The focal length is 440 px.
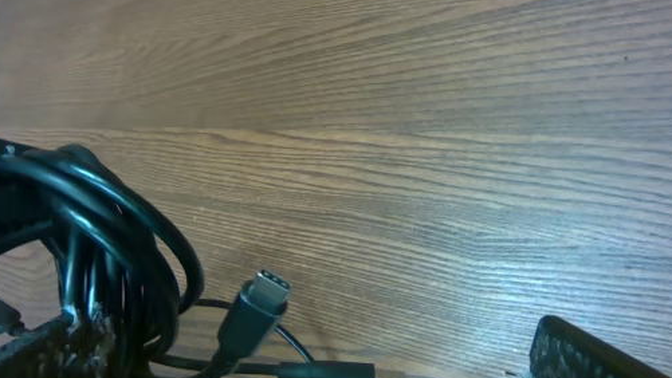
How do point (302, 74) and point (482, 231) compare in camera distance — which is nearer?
point (482, 231)

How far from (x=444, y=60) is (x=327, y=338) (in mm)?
235

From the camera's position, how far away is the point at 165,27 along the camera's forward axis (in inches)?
21.64

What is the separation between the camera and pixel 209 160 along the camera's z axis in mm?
429

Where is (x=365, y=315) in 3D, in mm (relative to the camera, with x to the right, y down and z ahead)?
(20, 89, 309)

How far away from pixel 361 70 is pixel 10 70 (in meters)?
0.68

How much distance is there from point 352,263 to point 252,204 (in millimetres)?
113

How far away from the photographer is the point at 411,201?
32.3 cm

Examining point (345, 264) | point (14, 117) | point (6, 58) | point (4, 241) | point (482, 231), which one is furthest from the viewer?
point (6, 58)

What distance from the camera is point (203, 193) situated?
417 millimetres

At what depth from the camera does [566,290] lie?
0.861 ft

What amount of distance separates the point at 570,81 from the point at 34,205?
12.59 inches

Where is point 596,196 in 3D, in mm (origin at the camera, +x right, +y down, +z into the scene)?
(161, 4, 273)

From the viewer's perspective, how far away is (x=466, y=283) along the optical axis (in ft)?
0.94

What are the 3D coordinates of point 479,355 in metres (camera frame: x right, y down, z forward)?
(0.087, 0.102, 0.270)

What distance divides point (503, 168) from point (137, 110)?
420mm

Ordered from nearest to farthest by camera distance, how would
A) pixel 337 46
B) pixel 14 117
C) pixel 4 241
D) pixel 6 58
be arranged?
pixel 4 241 < pixel 337 46 < pixel 14 117 < pixel 6 58

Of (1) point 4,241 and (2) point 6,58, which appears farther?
(2) point 6,58

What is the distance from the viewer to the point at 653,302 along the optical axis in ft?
0.80

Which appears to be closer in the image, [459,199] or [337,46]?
[459,199]

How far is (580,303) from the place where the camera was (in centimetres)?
25.7

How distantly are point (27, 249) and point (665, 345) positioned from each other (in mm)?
613

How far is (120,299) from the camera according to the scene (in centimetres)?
13.2
